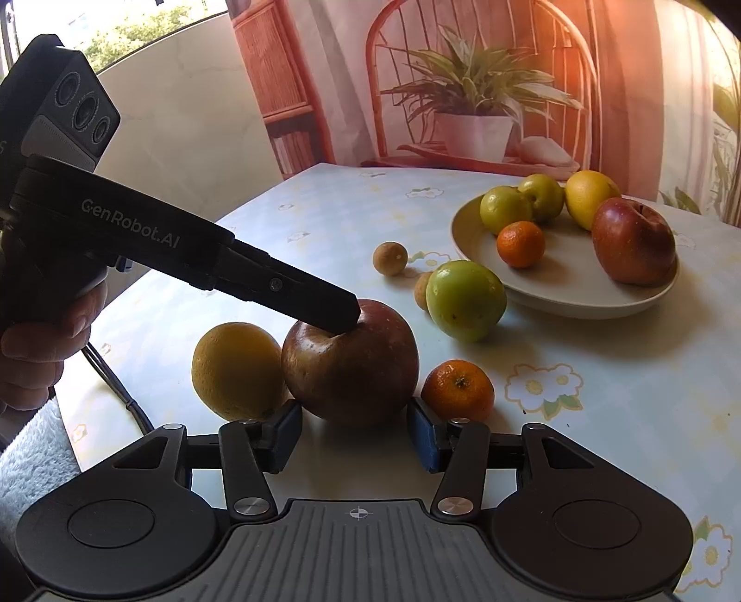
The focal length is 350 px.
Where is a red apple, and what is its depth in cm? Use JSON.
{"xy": [631, 237], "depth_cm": 16.4}
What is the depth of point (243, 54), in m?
0.60
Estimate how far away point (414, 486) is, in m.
0.14
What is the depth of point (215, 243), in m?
0.09
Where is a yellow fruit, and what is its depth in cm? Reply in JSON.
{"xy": [587, 189], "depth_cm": 23.0}
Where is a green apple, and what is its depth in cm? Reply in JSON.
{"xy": [467, 297], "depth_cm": 17.8}
